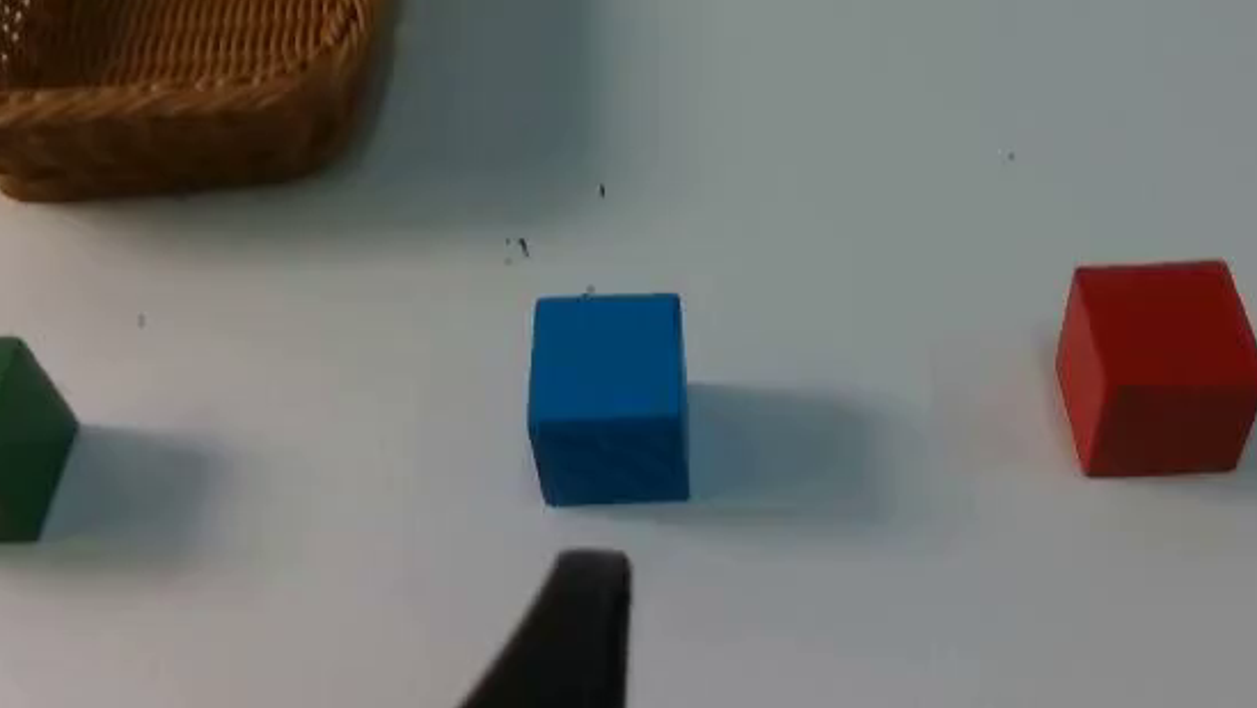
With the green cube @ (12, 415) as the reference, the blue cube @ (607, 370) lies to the right in the picture.
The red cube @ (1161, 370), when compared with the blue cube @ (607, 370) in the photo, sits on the right.
